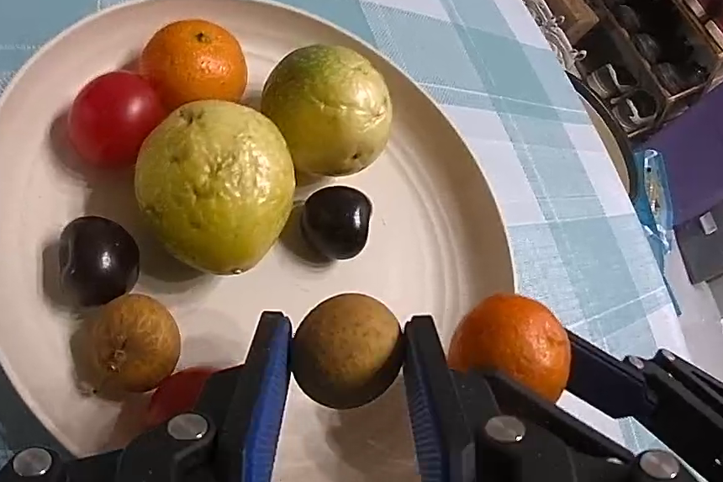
To place the small brown fruit at (349,341) at the orange at (512,334), which direction across the image would it travel, left or right?
Answer:
right
Which way in the image, up or down, should the robot move the orange at (512,334) to put it at the cream plate at (437,250)?
Answer:
up
if the fingers only open to 5cm, is the small brown fruit at (349,341) narrow enough for them? Reply YES or NO.
Answer:
YES
Express, in the camera's frame, the shift needed to bring the cream plate at (437,250) to the location of the small brown fruit at (349,341): left/right, up/down, forward/back. Give it in cm. No need to be exact.
Answer:
left by 4cm, down by 1cm, back by 10cm
Imagine the robot picked up the orange at (512,334) and placed it at the cream plate at (437,250). Would it have moved the object closer to the camera or farther from the camera?
Answer:
farther
